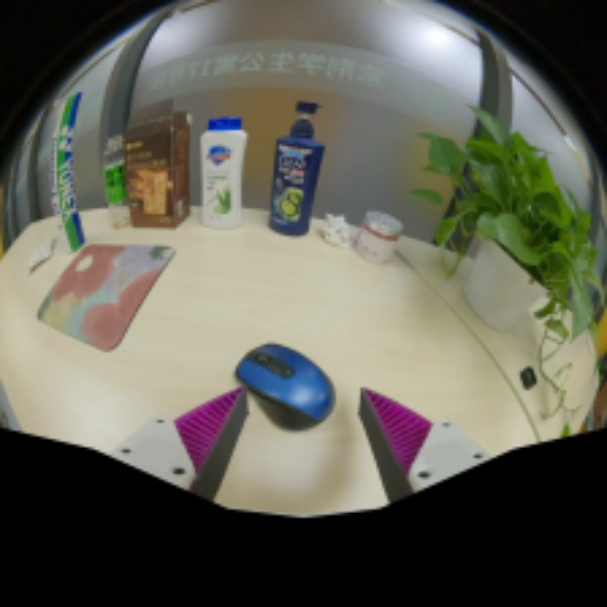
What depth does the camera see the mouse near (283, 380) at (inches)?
roughly 7.3in
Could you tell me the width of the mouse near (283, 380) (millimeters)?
roughly 49mm
